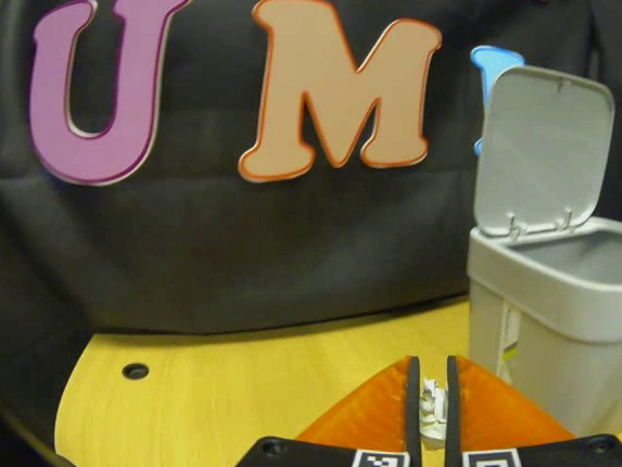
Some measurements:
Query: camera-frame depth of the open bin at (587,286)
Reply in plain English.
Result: Seen from the camera, the open bin at (587,286) lies at a depth of 0.158 m.
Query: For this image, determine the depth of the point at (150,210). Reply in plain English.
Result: From the lens, the point at (150,210) is about 0.453 m away.
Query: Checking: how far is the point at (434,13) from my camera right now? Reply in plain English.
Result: The range from the camera to the point at (434,13) is 0.458 m.
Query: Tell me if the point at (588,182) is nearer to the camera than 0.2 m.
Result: No.
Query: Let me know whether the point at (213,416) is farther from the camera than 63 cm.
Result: No.
